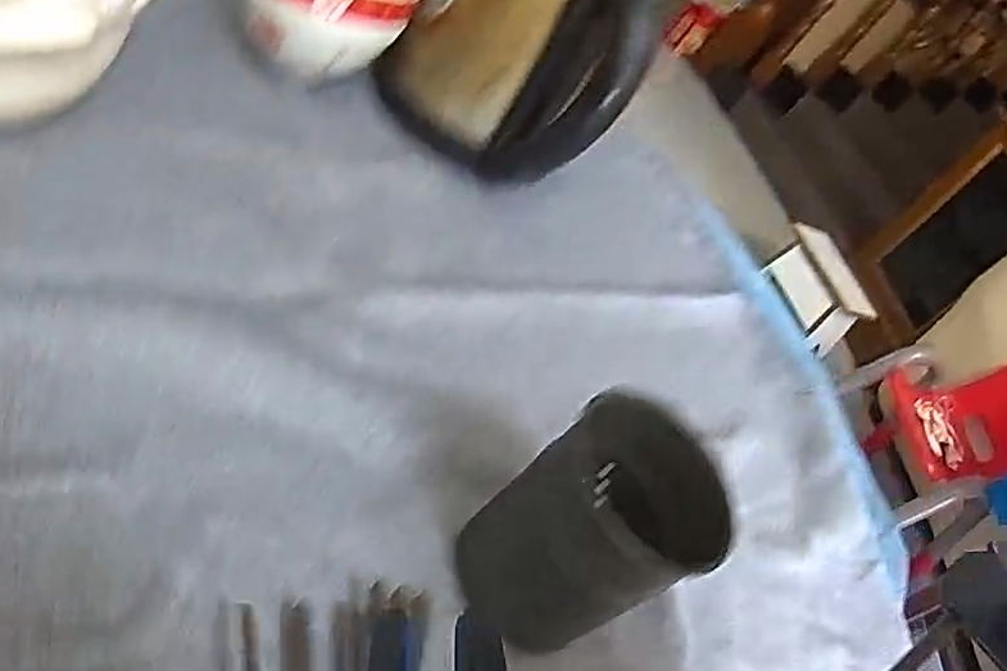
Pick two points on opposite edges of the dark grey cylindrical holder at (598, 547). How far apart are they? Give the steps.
Actual size ~ 7.5 cm
Edge pixels: (526, 466), (652, 596)
Apparent size = sqrt((652 - 526)**2 + (596 - 466)**2) = 181 px
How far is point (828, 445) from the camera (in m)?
0.551
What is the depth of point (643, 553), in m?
0.289
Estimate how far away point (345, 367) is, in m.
0.387
